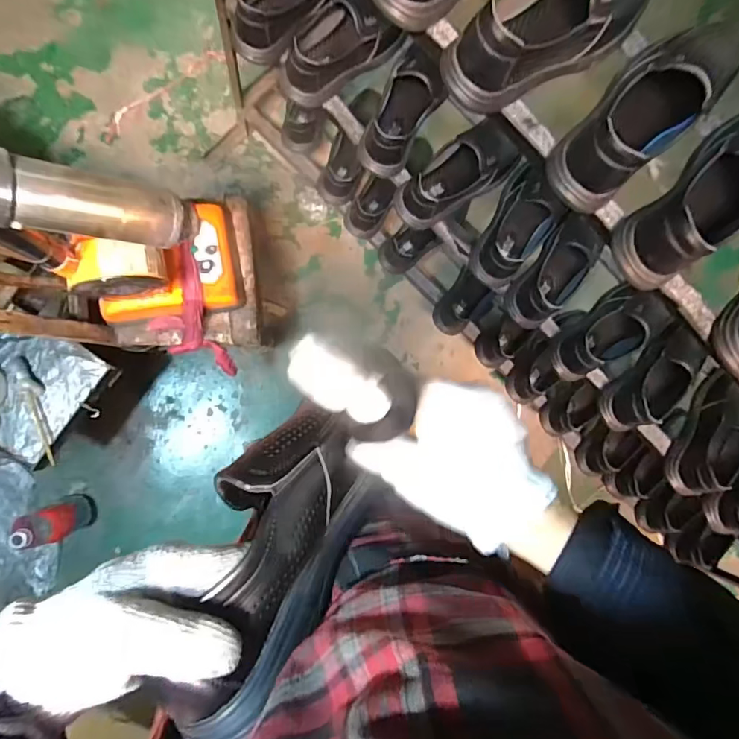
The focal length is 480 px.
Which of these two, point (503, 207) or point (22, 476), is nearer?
point (503, 207)

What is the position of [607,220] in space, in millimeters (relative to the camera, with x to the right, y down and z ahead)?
(285, -179, 572)

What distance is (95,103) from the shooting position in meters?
1.211

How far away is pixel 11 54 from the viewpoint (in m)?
1.196

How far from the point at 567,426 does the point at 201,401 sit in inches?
35.49

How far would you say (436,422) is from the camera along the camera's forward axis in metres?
0.289

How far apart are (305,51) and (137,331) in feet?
1.868

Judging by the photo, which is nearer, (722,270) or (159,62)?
(159,62)

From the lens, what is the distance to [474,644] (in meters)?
0.227

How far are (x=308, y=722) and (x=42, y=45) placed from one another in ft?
5.292

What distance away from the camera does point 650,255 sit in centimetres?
51.5

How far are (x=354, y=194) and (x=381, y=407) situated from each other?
969mm

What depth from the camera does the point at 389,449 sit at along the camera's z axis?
0.967 ft

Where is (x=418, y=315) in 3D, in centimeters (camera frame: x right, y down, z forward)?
(13.2, -14.6, 129.6)

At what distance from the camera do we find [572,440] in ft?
4.100

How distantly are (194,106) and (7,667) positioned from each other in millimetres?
1338

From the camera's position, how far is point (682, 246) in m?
0.487

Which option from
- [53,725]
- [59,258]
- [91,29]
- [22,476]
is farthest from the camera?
[91,29]

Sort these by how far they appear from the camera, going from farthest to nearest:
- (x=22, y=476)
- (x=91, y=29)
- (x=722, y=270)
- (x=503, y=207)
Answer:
(x=722, y=270) → (x=91, y=29) → (x=22, y=476) → (x=503, y=207)

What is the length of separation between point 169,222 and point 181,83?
971mm

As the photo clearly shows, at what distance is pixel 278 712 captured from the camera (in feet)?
0.731

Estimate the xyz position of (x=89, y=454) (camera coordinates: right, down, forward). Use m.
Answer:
(-0.672, 0.203, 1.149)
